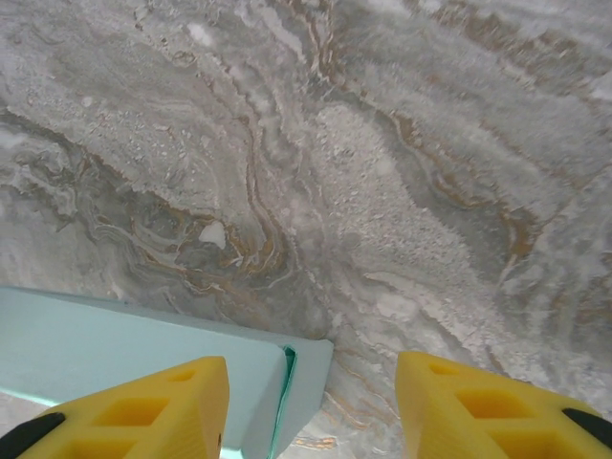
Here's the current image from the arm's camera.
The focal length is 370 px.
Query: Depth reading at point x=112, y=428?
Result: 6.0 cm
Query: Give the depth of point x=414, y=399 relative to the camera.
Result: 7.9 cm
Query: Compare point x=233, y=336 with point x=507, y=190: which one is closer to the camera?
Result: point x=233, y=336
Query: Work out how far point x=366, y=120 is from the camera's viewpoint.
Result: 26.5 cm
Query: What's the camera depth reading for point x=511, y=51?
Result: 25.7 cm
